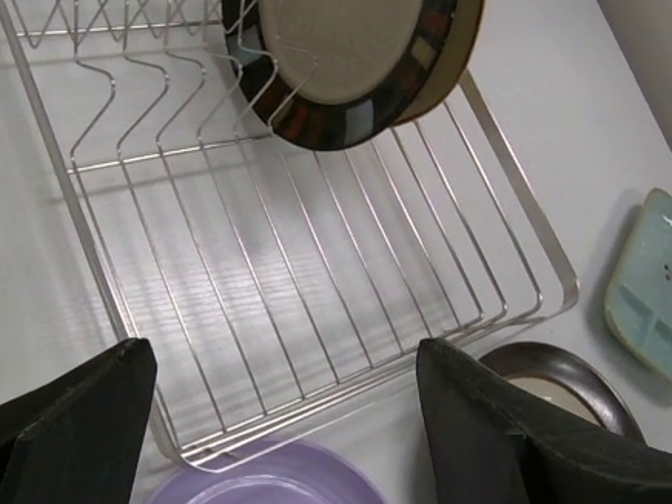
Question: The spot at (165, 375) and the spot at (646, 173): which one is nearer to the camera? Use a full sentence.
Answer: Of the spot at (165, 375) and the spot at (646, 173), the camera is closer to the spot at (165, 375).

Question: How far does the spot at (452, 404) lie from the point of view of this shot, in meters? Tell me briefly.
Answer: The depth of the spot at (452, 404) is 0.115 m.

Question: The spot at (310, 97) is how far from the camera, in meters? Use a full sentence.
Answer: The z-distance from the camera to the spot at (310, 97) is 0.437 m.

